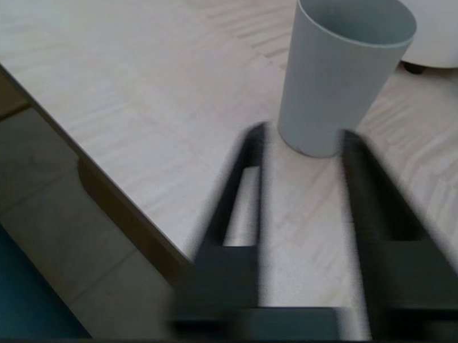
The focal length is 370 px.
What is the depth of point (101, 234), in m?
1.062
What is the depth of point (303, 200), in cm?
28.1
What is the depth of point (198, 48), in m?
0.386
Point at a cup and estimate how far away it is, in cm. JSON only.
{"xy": [355, 25], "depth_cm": 28.1}
